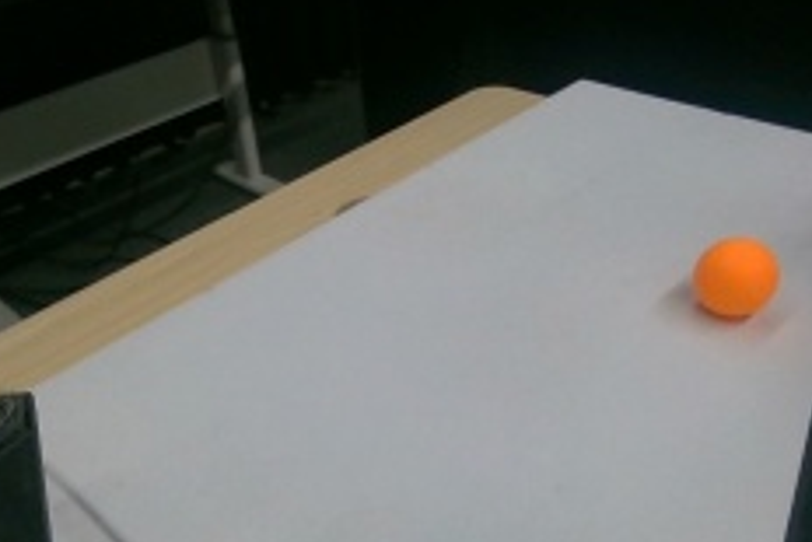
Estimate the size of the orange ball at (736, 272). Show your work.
True span ~ 3.9 cm
Endpoints: (736, 239), (736, 316)
Span in pixels = 316 - 239 = 77 px
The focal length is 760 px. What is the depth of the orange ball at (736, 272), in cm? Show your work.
Depth = focal length * true span / span in pixels = 760 * 3.9 / 77 = 38.5 cm
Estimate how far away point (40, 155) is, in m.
1.651
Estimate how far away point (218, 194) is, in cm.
197.2
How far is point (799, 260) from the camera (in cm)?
43.3
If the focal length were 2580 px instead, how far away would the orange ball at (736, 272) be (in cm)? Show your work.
Depth = focal length * true span / span in pixels = 2580 * 3.9 / 77 = 130.7 cm
